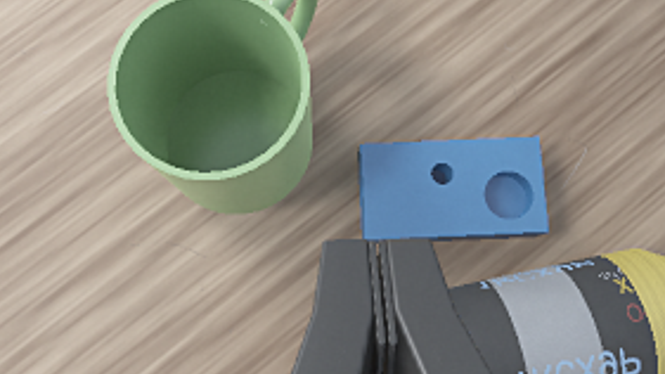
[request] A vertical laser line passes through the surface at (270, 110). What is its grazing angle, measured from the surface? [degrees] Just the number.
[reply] 90
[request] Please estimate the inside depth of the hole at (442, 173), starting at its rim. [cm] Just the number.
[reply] 1.8
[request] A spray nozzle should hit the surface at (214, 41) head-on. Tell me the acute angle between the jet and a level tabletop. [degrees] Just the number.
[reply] 0
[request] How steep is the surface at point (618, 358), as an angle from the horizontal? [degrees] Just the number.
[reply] 16
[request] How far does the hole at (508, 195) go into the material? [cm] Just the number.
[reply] 1.1
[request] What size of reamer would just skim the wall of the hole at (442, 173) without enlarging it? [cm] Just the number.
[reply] 1.1
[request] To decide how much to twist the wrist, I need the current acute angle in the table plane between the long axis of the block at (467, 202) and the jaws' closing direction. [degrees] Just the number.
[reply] 1
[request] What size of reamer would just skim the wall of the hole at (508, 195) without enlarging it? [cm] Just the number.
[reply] 2.4
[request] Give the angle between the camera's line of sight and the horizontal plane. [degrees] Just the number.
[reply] 79
